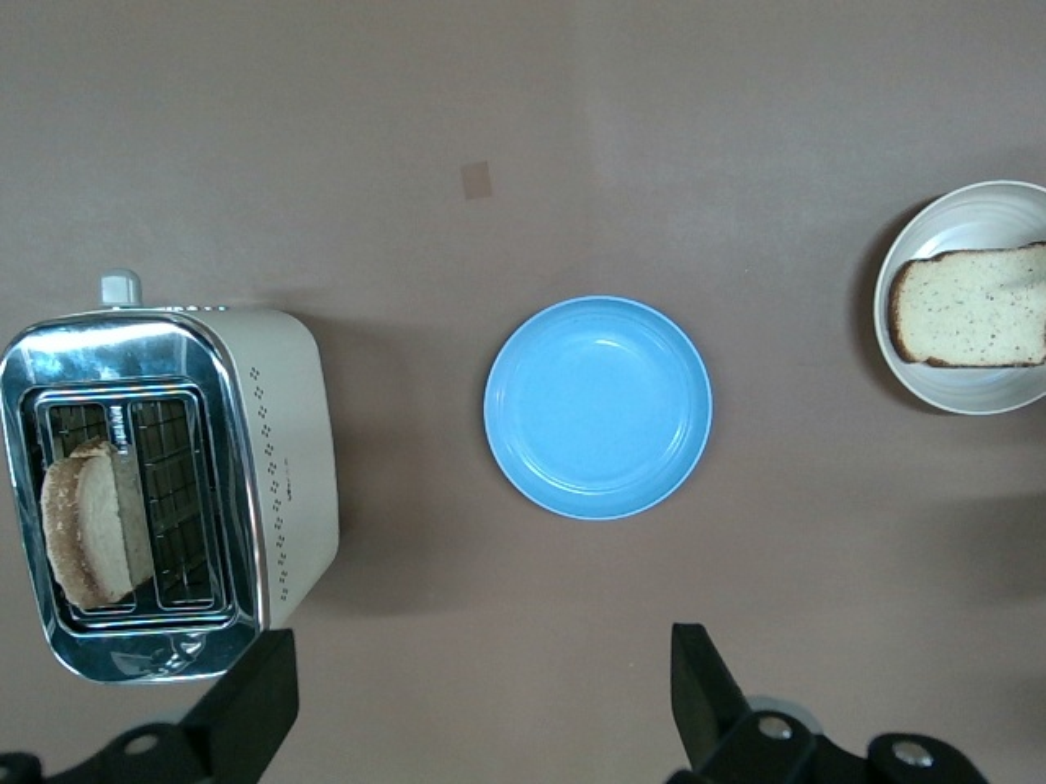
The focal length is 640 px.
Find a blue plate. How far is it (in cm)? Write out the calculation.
Pixel: (597, 404)
Edges: (484, 407), (711, 407)
Span in pixels = 711 - 484 = 227 px
True span ≈ 20.0 cm
Depth = focal length · true span / span in pixels = 640 · 20.0 / 227 = 56.4 cm
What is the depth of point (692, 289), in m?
0.563
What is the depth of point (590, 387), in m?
0.567
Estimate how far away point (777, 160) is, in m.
0.547
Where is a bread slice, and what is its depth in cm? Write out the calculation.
Pixel: (968, 309)
Edges: (967, 250), (967, 366)
Span in pixels = 366 - 250 = 116 px
True span ≈ 10.0 cm
Depth = focal length · true span / span in pixels = 640 · 10.0 / 116 = 55.2 cm
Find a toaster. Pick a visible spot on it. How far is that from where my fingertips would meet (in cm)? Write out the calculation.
Where the fingertips would meet: pixel (488, 638), depth ≈ 16.4 cm
Toaster: pixel (205, 396), depth ≈ 39.4 cm
Forward = object depth - fingertip depth = 39.4 - 16.4 = 23.0 cm
Right of the fingertips ≈ -19.2 cm
Down from the fingertips ≈ -6.4 cm
Straight-line distance = √(forward² + right² + down²) = √(23.0² + (-19.2)² + (-6.4)²) = 30.6 cm
